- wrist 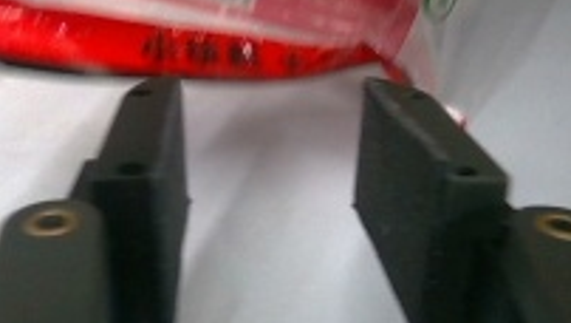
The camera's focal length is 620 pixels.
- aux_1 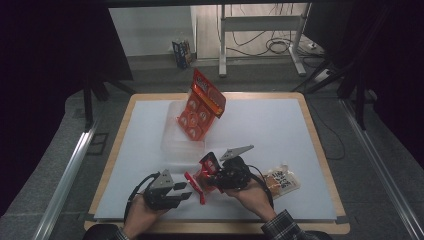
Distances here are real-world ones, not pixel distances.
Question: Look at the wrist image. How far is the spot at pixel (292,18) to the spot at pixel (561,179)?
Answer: 3.1 inches.

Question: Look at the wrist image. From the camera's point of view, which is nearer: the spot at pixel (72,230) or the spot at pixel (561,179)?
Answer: The spot at pixel (72,230).

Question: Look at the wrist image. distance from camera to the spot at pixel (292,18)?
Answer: 5.5 inches.

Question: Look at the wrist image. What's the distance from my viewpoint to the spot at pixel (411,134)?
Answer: 3.6 inches.

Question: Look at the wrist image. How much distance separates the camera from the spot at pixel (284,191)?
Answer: 5.7 inches.

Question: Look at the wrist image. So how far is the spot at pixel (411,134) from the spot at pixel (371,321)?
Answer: 2.3 inches.

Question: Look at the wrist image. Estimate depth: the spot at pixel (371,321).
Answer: 5.3 inches.

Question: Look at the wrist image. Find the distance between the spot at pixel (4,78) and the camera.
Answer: 5.8 inches.

